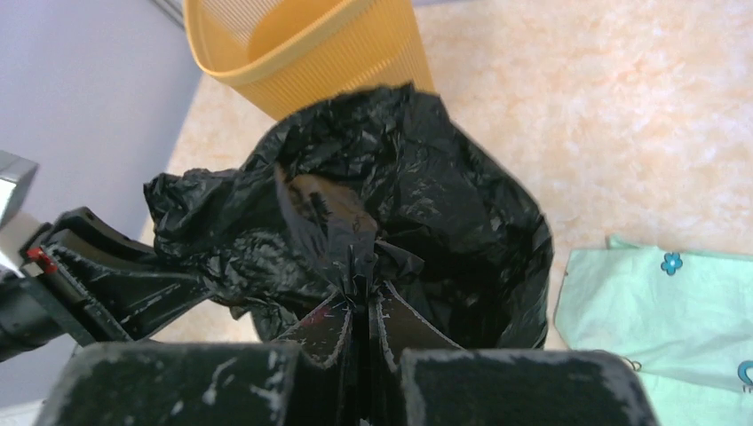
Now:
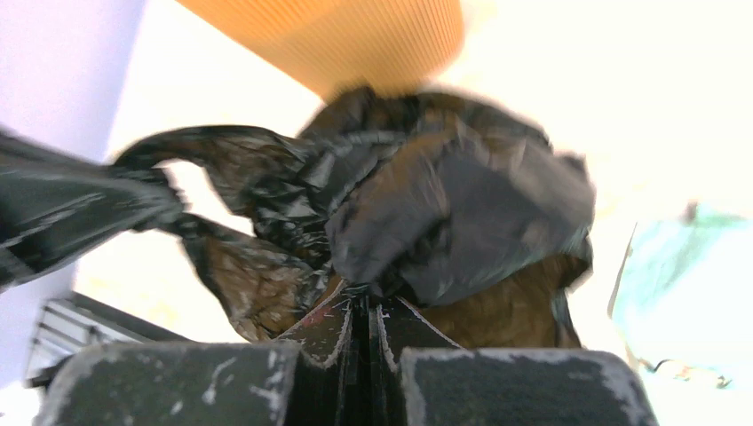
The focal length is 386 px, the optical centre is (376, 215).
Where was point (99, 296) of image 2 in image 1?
hidden
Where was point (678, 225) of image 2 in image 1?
[598, 252]
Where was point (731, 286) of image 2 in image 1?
[633, 293]
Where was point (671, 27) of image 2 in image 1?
[587, 111]
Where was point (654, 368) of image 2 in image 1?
hidden
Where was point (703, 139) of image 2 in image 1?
[613, 189]
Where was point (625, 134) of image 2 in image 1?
[559, 186]
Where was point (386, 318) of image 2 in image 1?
on the gripper
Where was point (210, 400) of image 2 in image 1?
on the gripper
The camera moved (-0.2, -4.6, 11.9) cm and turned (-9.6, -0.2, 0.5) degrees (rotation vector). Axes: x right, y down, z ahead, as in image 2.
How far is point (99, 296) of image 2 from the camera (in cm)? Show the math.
Match in image 1: hidden, so can't triangulate
Estimated depth ~ 64.5 cm
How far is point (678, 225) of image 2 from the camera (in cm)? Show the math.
Match in image 1: (598, 252)
Lens distortion: small
Corrected for the turn = (598, 252) rotated by (9.6, 0.2, -0.5) degrees = (599, 185)
Shift in x = 599 - 678 = -79 px
Pixels from centre = 599 - 376 = 223 px
Depth = (focal length * move right - pixels from centre * move ahead) / shift = (386 * (-0.2) - 223 * 11.9) / (-79) = (-77.2 - 2653.7) / (-79) = -2730.9 / (-79) = 34.6 cm
